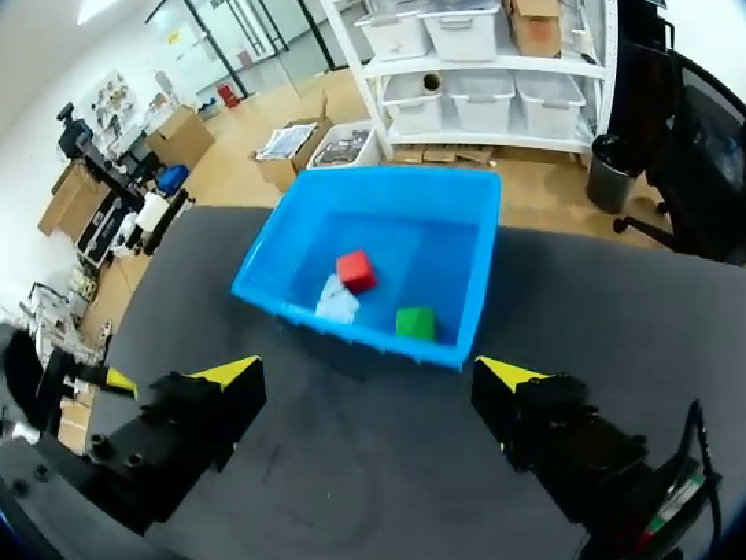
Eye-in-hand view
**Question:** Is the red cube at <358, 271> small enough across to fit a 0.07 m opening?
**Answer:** Yes

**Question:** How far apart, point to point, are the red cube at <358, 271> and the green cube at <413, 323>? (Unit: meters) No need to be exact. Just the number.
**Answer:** 0.07

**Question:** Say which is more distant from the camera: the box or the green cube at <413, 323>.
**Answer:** box

